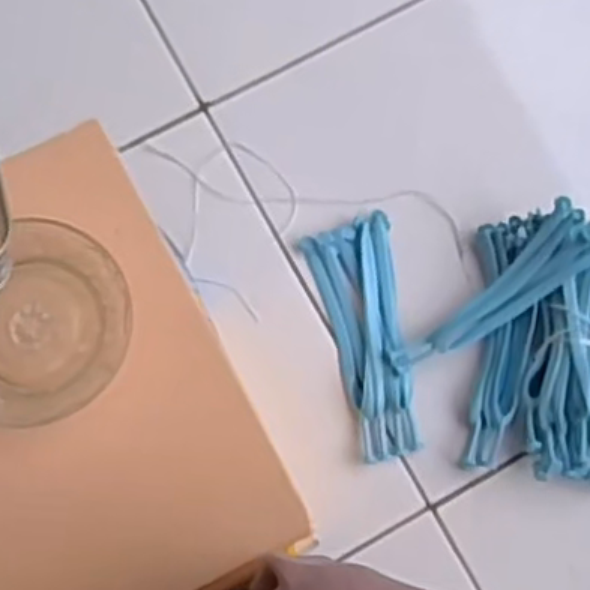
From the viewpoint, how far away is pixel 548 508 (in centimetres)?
70.8

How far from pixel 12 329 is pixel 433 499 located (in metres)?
0.363

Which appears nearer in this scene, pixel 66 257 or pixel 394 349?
pixel 66 257

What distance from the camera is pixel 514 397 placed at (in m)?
0.721

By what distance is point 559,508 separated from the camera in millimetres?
706

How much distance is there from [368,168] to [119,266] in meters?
0.336

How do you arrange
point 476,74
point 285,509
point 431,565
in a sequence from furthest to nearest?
point 476,74 → point 431,565 → point 285,509

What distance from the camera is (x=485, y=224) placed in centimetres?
76.3

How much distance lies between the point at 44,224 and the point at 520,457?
40.5cm

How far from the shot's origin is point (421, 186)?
0.795 m

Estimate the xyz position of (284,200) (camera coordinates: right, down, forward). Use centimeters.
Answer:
(-0.8, -8.1, 80.0)

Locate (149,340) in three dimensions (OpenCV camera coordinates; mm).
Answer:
(-80, 25, 520)

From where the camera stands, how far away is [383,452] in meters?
0.735

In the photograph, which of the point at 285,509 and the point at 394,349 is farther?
the point at 394,349

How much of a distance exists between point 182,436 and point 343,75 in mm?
434

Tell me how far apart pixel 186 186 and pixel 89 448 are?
1.141 feet

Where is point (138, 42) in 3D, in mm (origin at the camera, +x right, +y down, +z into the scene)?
(-159, -260, 980)

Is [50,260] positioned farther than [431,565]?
No

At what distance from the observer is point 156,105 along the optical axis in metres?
0.991

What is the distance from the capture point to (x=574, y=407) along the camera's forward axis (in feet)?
2.274

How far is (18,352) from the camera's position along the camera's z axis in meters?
0.532

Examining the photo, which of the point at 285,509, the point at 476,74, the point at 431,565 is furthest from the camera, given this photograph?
the point at 476,74

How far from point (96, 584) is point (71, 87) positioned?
0.618m
